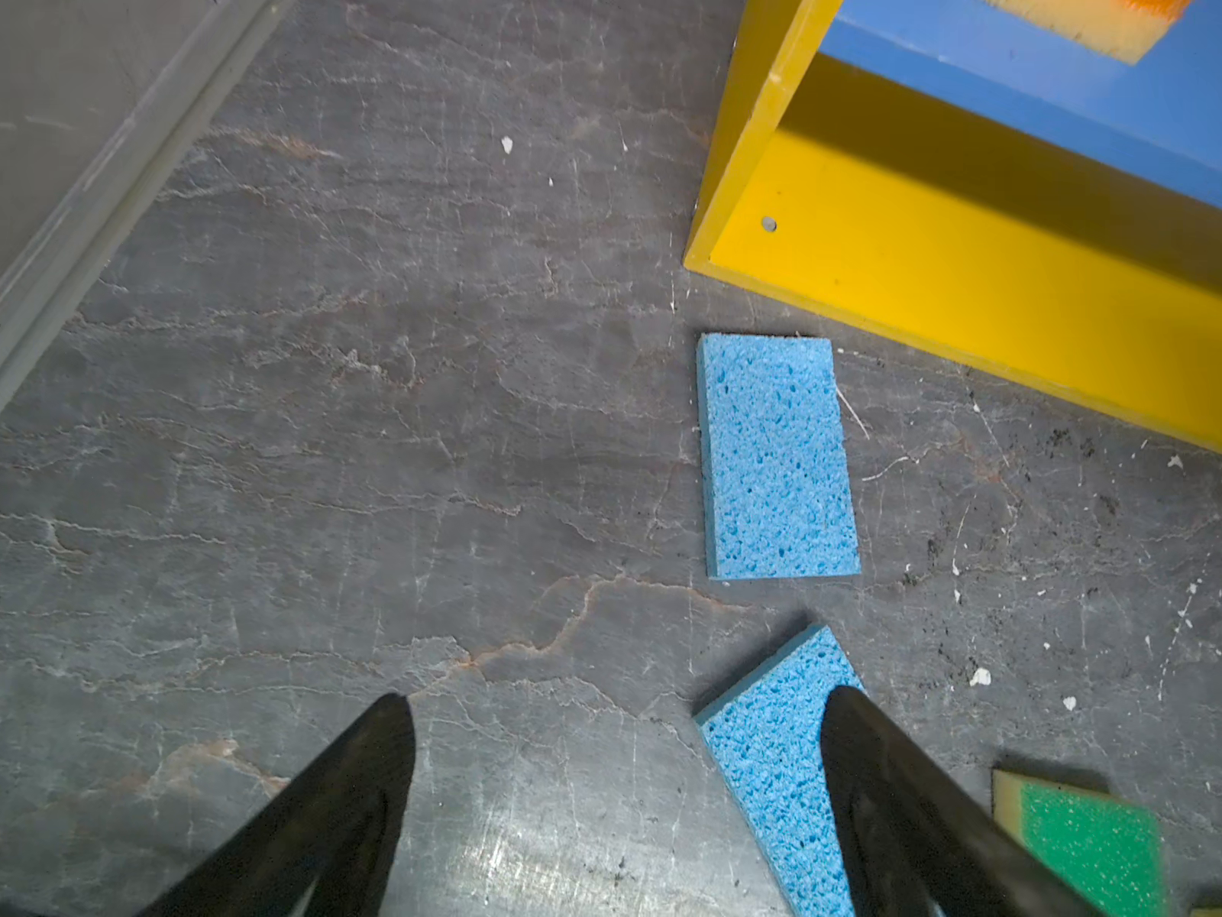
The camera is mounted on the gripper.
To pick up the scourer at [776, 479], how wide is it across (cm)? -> approx. 7.7 cm
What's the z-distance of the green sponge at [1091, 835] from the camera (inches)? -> approx. 9.2 in
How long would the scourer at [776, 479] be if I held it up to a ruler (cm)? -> approx. 11.8 cm
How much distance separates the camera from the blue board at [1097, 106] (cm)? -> approx. 17.2 cm
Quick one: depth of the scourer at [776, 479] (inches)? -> approx. 10.3 in
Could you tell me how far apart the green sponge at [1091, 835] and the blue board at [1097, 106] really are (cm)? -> approx. 28.7 cm
